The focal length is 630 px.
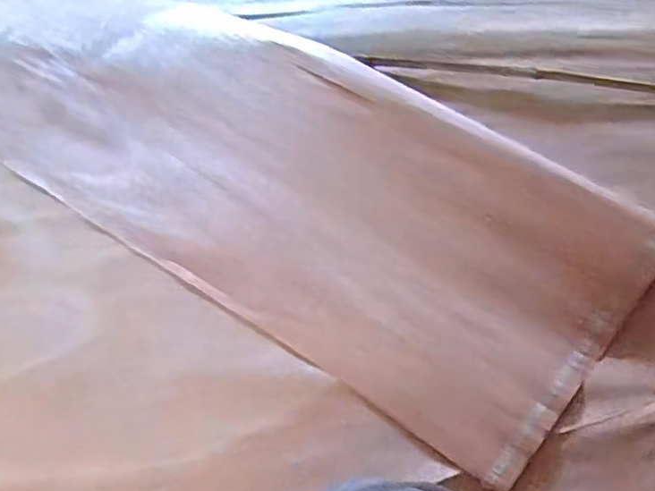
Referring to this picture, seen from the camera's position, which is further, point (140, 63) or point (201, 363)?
point (140, 63)

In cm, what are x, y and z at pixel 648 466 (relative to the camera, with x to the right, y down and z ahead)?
(25.7, 17.7, 47.2)

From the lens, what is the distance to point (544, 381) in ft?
1.717

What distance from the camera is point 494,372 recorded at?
1.758 feet

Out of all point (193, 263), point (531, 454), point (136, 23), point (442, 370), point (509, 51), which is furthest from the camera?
point (136, 23)

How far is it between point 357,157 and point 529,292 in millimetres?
226

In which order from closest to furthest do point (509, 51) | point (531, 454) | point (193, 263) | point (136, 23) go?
point (531, 454) < point (193, 263) < point (509, 51) < point (136, 23)

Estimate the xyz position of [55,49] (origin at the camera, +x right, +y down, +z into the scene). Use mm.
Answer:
(-332, -237, 832)

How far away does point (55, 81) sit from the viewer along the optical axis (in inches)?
31.84

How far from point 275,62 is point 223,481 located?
1.560ft

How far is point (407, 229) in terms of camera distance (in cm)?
61.7

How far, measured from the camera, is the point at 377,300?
1.927 feet

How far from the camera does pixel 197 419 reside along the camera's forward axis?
0.542 metres

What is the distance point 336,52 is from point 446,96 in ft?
0.476

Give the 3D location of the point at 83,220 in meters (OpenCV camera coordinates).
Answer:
(-0.253, -0.023, 0.685)

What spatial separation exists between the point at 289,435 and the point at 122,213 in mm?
306

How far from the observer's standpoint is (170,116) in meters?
0.750

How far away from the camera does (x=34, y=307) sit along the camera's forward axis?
2.062 feet

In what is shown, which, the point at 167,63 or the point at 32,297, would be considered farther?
the point at 167,63

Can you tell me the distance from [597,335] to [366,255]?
22.6 cm

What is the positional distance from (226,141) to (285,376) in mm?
295

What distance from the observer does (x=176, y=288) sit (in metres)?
0.617

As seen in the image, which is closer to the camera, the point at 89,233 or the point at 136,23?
the point at 89,233
